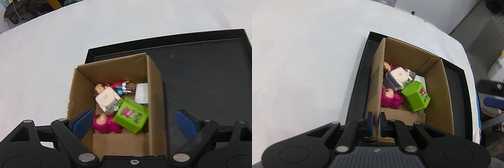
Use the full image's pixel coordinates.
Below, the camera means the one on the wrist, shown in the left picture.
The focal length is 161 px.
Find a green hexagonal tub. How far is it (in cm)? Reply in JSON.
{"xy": [131, 119], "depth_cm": 27.2}
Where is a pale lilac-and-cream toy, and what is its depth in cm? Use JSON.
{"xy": [108, 100], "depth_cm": 30.3}
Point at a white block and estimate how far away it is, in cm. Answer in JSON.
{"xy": [142, 95], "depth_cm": 30.8}
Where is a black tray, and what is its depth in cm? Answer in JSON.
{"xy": [216, 81], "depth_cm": 31.9}
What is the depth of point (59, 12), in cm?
65.4
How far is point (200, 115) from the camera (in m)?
0.299
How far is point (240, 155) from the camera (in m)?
0.050
